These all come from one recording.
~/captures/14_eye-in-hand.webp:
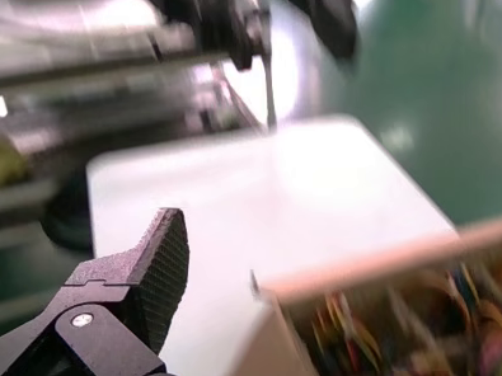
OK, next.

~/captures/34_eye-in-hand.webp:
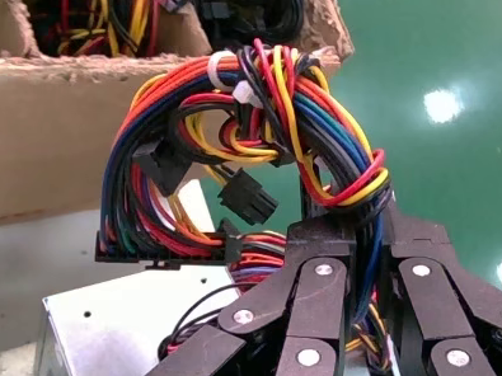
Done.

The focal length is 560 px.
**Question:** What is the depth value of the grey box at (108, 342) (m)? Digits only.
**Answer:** 0.250

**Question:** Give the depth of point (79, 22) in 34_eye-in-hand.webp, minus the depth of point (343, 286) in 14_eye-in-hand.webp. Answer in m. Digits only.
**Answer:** -0.076

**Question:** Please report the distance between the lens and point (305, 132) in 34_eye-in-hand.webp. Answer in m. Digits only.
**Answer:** 0.138

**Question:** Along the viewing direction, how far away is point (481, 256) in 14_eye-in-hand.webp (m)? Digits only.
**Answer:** 0.475

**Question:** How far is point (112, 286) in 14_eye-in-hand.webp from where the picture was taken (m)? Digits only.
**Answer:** 0.117

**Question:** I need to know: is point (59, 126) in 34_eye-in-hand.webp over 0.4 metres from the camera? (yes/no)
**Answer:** No.

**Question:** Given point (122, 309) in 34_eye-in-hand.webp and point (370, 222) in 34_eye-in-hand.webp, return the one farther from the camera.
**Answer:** point (122, 309) in 34_eye-in-hand.webp

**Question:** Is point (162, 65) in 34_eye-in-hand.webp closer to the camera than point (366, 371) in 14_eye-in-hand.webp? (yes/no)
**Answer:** Yes.

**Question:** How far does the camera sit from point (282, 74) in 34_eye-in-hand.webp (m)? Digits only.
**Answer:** 0.136

